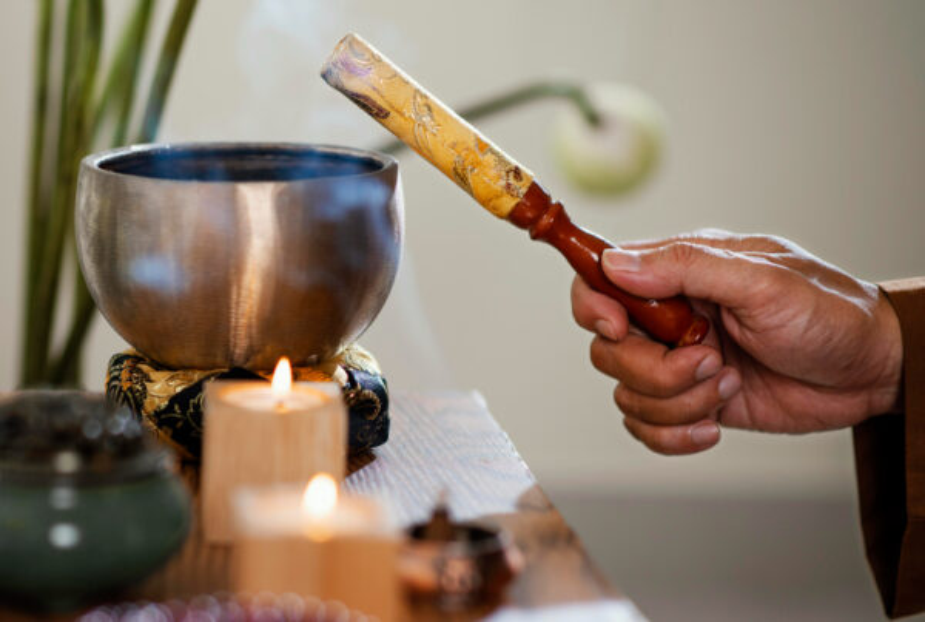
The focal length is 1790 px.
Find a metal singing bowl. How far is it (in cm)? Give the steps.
Location: (239, 249)
Endpoints: (79, 249), (400, 249)
Size in pixels = 400 - 79 = 321 px
Actual size: about 13.9 cm
Depth = focal length * actual size / size in pixels = 1790 * 13.9 / 321 = 77.5 cm
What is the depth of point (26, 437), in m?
0.635
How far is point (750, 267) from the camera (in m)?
0.915
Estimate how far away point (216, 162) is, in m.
0.860
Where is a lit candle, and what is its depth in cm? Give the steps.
Location: (267, 439)
Endpoints: (202, 488), (339, 388)
Size in pixels = sqrt((339 - 202)^2 + (488 - 388)^2) = 170 px
Actual size: about 6.6 cm
Depth = focal length * actual size / size in pixels = 1790 * 6.6 / 170 = 69.5 cm
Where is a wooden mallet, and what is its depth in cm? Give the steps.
Location: (491, 179)
Endpoints: (333, 53), (694, 343)
Size in pixels = sqrt((694 - 333)^2 + (343 - 53)^2) = 463 px
Actual size: about 21.1 cm
Depth = focal length * actual size / size in pixels = 1790 * 21.1 / 463 = 81.6 cm
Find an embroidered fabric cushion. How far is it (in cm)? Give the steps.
Location: (187, 385)
Endpoints: (107, 394), (387, 397)
Size in pixels = sqrt((387 - 107)^2 + (397 - 394)^2) = 280 px
Actual size: about 12.6 cm
Depth = focal length * actual size / size in pixels = 1790 * 12.6 / 280 = 80.5 cm
